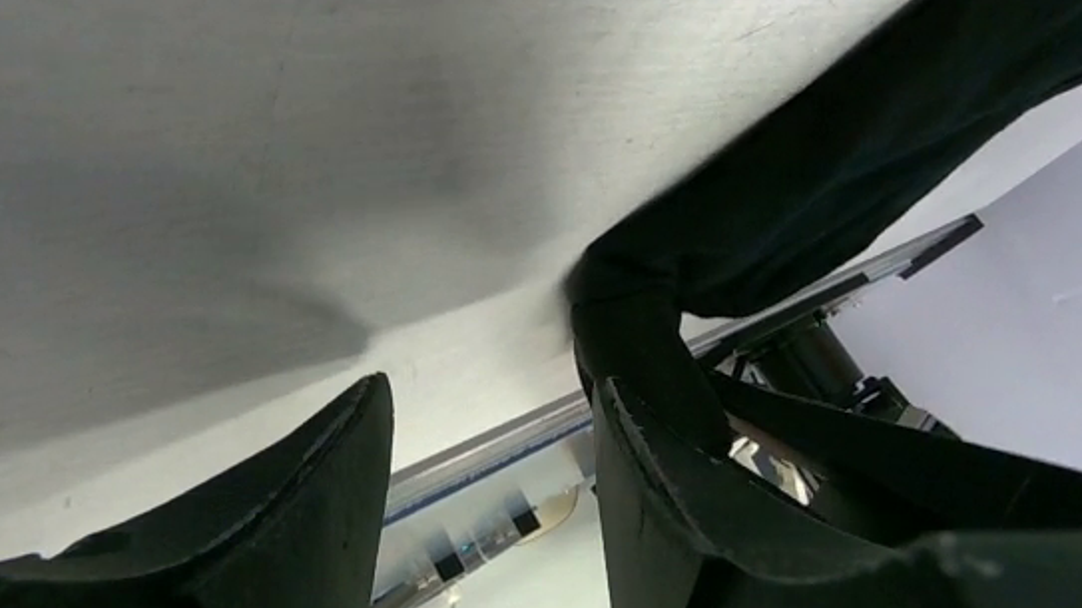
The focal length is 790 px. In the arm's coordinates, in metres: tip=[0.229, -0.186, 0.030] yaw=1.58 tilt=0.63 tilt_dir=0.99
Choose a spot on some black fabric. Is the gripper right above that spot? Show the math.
Black fabric: at (1059, 2)
Where the gripper would land: (444, 302)
Error right in the image ≈ 0.129 m
Error up in the image ≈ 0.025 m
Image right, in the arm's axes = (cos(yaw), sin(yaw)) = (cos(1.58), sin(1.58)) = (-0.009, 1.000)
Image up, in the arm's axes = (-sin(yaw), cos(yaw)) = (-1.000, -0.009)
Move = error right * image right + error up * image up = 0.129 * (-0.009, 1.000) + 0.025 * (-1.000, -0.009) = (-0.026, 0.129) m
New position = tip + move = (0.229, -0.186) + (-0.026, 0.129) = (0.203, -0.057) m
Distance to move = sqrt((-0.026)^2 + 0.129^2) = 0.132 m
Lined up (within 0.02 m)? 0.132 >= 0.02, so no
